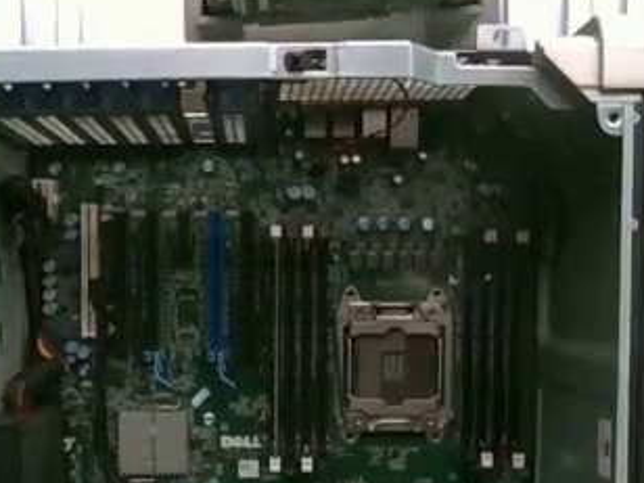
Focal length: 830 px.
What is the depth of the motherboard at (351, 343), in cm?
53.6
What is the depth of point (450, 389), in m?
0.533
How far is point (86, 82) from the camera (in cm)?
38.5
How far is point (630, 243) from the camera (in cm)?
38.2
